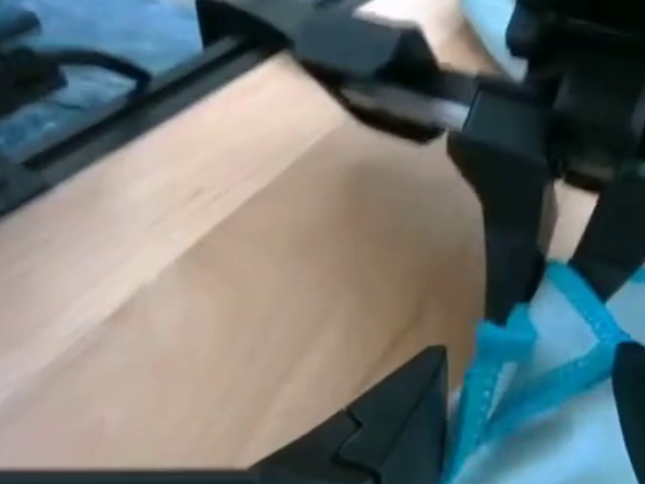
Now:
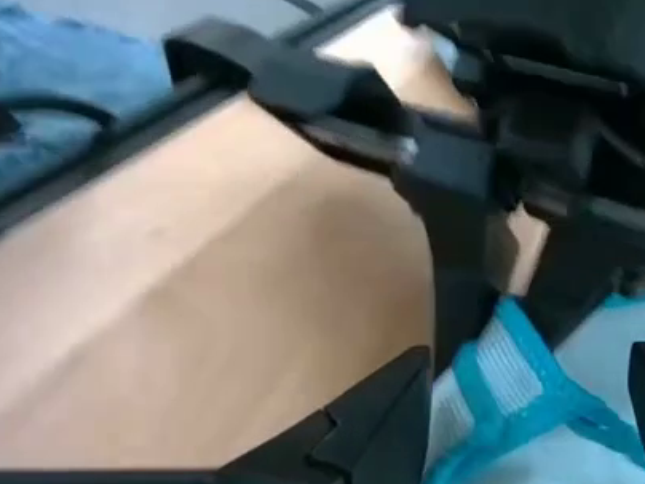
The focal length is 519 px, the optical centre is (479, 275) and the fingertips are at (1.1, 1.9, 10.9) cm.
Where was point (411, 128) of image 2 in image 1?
[455, 92]
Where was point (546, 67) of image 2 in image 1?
[602, 29]
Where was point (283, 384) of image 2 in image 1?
[320, 343]
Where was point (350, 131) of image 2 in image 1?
[392, 95]
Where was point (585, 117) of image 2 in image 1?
out of view
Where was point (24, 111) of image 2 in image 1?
[67, 65]
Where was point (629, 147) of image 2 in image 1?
out of view
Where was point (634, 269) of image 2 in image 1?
out of view
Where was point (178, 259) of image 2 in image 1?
[216, 219]
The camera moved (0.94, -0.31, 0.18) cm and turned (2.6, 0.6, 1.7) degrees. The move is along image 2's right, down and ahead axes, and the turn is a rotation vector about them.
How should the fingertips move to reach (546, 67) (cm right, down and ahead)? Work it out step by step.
Match in image 1: (602, 29)
Lens distortion: small
Without the rotation = (602, 29) rotated by (-2.6, -0.6, -1.7) degrees = (587, 54)
Disparity in x = 587 - 546 = 41 px
Pixels from centre = 587 - 479 = 108 px
Depth = (focal length * move right - pixels from centre * move ahead) / disparity = (519 * 0.94 - 108 * 0.18) / 41 = (487.86 - 19.44) / 41 = 468.42 / 41 = 11.4 cm
Right of the camera = (x - centre x) * depth / focal length = (546 - 479) * 11.4 / 519 = 1.5 cm
Down from the camera = (y - centre y) * depth / focal length = (67 - 275) * 11.4 / 519 = -4.6 cm
From the fingertips = (right, down, depth) - fingertips = (1.5, -4.6, 11.4) - (1.1, 1.9, 10.9) = (0.4, -6.5, 0.5) cm
Between the fingers? no
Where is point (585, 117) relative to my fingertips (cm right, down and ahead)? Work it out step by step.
Match in image 1: out of view, so can't triangulate
Depth by eye ~ 12.4 cm
Right of the camera = (x - centre x) * depth / focal length = (585 - 479) * 12.4 / 519 = 2.5 cm
Down from the camera = (y - centre y) * depth / focal length = (117 - 275) * 12.4 / 519 = -3.8 cm
From the fingertips = (right, down, depth) - fingertips = (2.5, -3.8, 12.4) - (1.1, 1.9, 10.9) = (1.4, -5.7, 1.5) cm
Between the fingers? no
